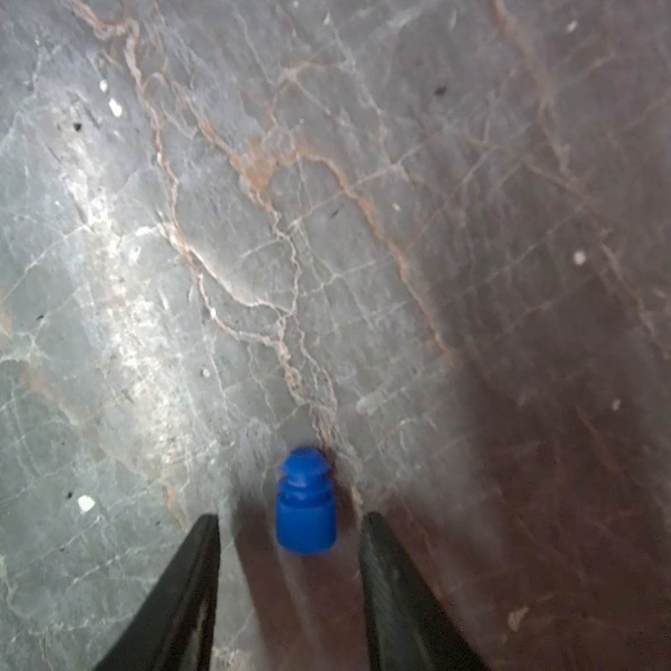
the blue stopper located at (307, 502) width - 1.4 cm.
